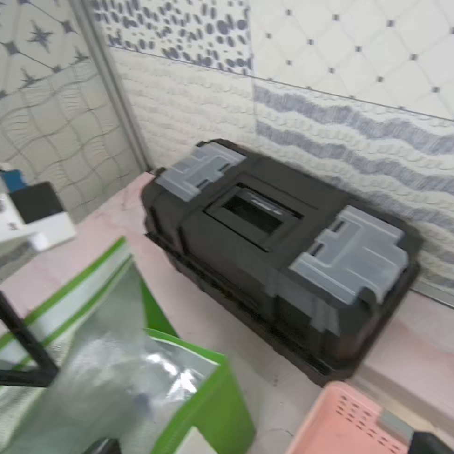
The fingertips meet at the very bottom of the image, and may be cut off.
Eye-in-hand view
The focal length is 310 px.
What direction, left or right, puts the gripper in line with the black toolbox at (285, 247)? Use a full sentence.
For alignment with the black toolbox at (285, 247), the direction of travel is right.
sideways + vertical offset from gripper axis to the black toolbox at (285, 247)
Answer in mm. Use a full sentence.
In the gripper's frame, pointing the fingers straight at the black toolbox at (285, 247) calls for a shift of 27 millimeters to the right and 59 millimeters down.
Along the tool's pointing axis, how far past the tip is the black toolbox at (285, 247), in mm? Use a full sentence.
The gripper's remaining advance to be level with the black toolbox at (285, 247) is 299 millimeters.
